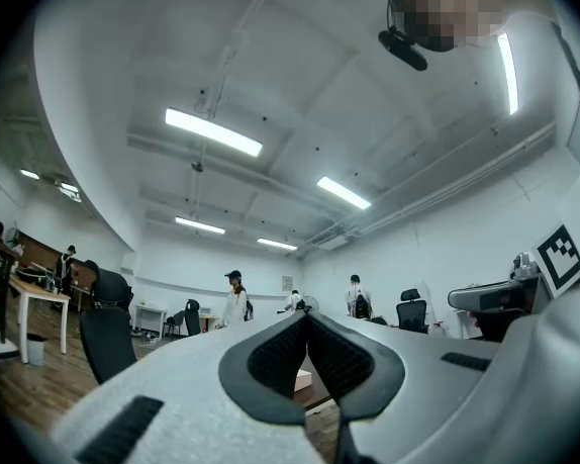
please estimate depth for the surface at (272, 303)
5.03 m
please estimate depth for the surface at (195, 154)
2.34 m
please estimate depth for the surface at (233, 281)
2.18 m
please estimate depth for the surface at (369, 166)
2.81 m
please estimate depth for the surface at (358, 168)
2.88 m
